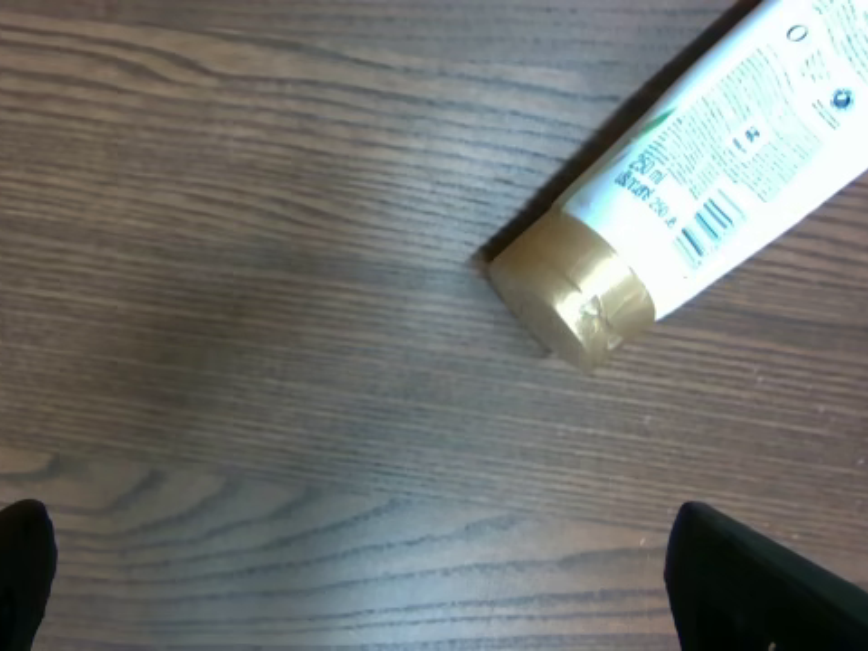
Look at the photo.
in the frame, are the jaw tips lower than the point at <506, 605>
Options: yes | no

no

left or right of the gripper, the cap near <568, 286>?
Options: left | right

right

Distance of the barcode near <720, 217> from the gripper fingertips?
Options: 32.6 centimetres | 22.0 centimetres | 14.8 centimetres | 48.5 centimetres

14.8 centimetres

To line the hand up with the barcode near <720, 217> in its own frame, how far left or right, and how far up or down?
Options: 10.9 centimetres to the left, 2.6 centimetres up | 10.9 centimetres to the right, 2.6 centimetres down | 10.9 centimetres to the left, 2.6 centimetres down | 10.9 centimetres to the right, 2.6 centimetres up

10.9 centimetres to the right, 2.6 centimetres up

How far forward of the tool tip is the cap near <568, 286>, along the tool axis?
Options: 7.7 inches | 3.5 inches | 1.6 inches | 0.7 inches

3.5 inches

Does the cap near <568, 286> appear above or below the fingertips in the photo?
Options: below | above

above

